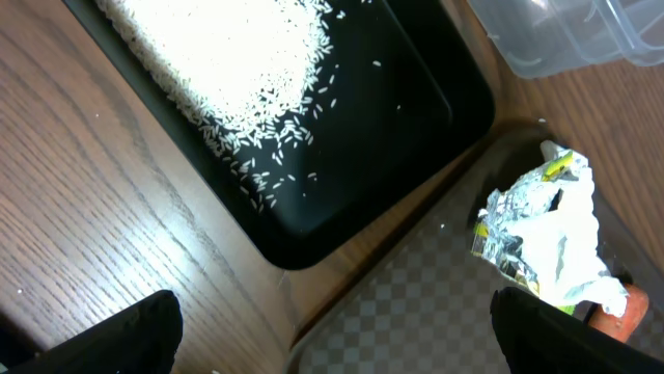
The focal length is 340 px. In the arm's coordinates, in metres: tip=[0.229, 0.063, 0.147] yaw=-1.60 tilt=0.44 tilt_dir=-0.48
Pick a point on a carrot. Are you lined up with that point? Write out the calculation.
Carrot: at (618, 327)
Going straight down, the gripper lands at: (290, 219)
Offset right in the image ≈ 0.267 m
Offset up in the image ≈ -0.091 m
Image right, in the arm's axes = (cos(yaw), sin(yaw)) = (cos(-1.60), sin(-1.60)) = (-0.029, -1.000)
Image up, in the arm's axes = (-sin(yaw), cos(yaw)) = (1.000, -0.029)
Move = offset right × image right + offset up × image up = 0.267 × (-0.029, -1.000) + (-0.091) × (1.000, -0.029) = (-0.099, -0.264) m
Target = tip + move = (0.229, 0.063) + (-0.099, -0.264) = (0.130, -0.201) m
Distance to move = √((-0.099)² + (-0.264)²) = 0.282 m
Lined up (within 0.02 m)? 0.282 ≥ 0.02, so no
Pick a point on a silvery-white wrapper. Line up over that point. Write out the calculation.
Silvery-white wrapper: at (537, 243)
Going straight down, the gripper lands at: (290, 219)
Offset right in the image ≈ 0.183 m
Offset up in the image ≈ -0.017 m
Image right, in the arm's axes = (cos(yaw), sin(yaw)) = (cos(-1.60), sin(-1.60)) = (-0.029, -1.000)
Image up, in the arm's axes = (-sin(yaw), cos(yaw)) = (1.000, -0.029)
Move = offset right × image right + offset up × image up = 0.183 × (-0.029, -1.000) + (-0.017) × (1.000, -0.029) = (-0.022, -0.183) m
Target = tip + move = (0.229, 0.063) + (-0.022, -0.183) = (0.207, -0.120) m
Distance to move = √((-0.022)² + (-0.183)²) = 0.184 m
Lined up to begin with (within 0.02 m)? 0.184 ≥ 0.02, so no
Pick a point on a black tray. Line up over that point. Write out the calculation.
Black tray: at (381, 147)
Going straight down, the gripper lands at: (290, 219)
Offset right in the image ≈ 0.066 m
Offset up in the image ≈ 0.054 m
Image right, in the arm's axes = (cos(yaw), sin(yaw)) = (cos(-1.60), sin(-1.60)) = (-0.029, -1.000)
Image up, in the arm's axes = (-sin(yaw), cos(yaw)) = (1.000, -0.029)
Move = offset right × image right + offset up × image up = 0.066 × (-0.029, -1.000) + 0.054 × (1.000, -0.029) = (0.052, -0.068) m
Target = tip + move = (0.229, 0.063) + (0.052, -0.068) = (0.281, -0.005) m
Distance to move = √(0.052² + (-0.068)²) = 0.086 m
Lined up to begin with (within 0.02 m)? 0.086 ≥ 0.02, so no
